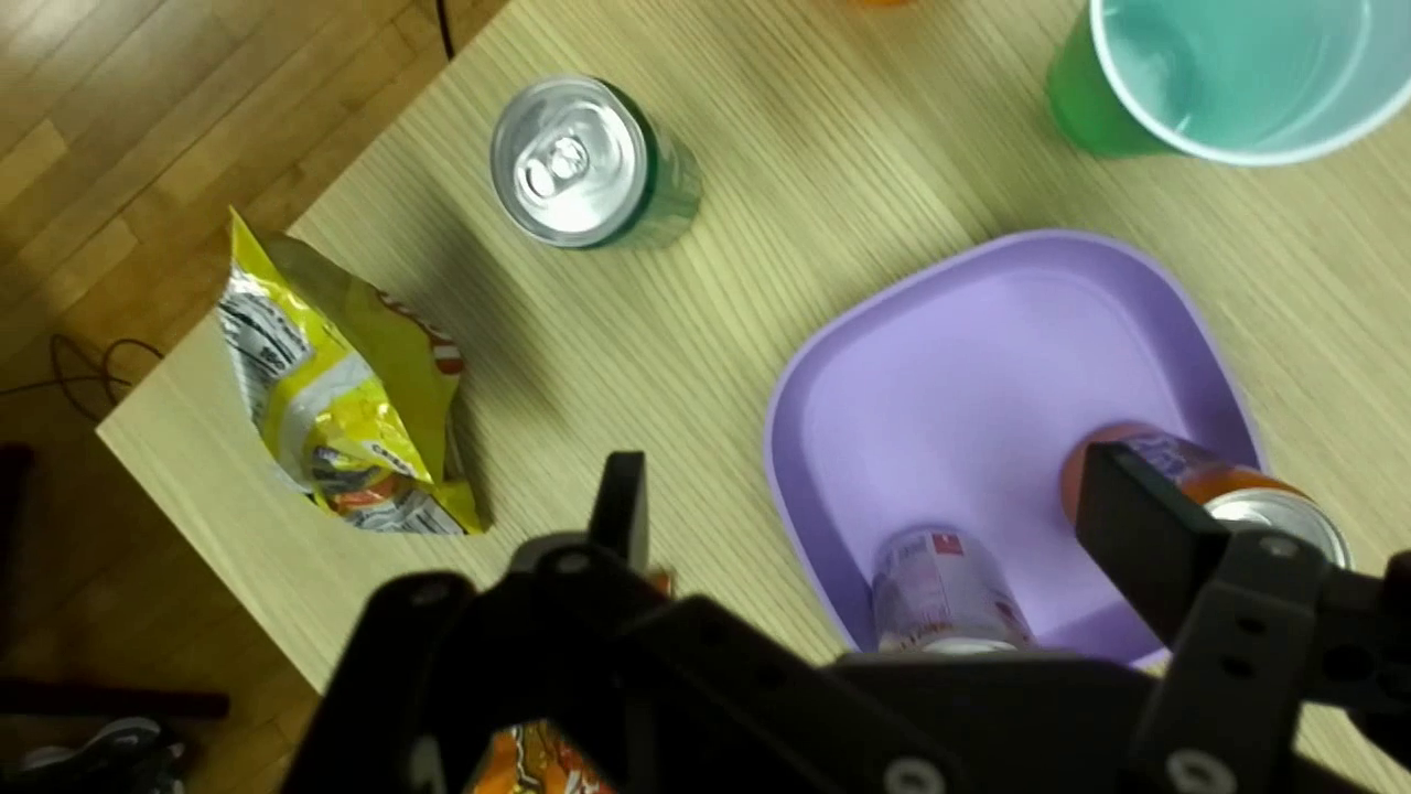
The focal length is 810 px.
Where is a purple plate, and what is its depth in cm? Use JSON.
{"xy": [1036, 343], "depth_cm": 34.9}
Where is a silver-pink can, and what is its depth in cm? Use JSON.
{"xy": [943, 599], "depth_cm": 30.3}
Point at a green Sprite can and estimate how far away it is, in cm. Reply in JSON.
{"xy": [595, 174], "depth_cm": 25.9}
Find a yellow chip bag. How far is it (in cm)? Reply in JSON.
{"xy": [349, 367], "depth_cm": 31.2}
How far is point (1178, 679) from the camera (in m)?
0.084
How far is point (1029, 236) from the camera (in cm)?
32.1
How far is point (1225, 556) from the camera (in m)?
0.118
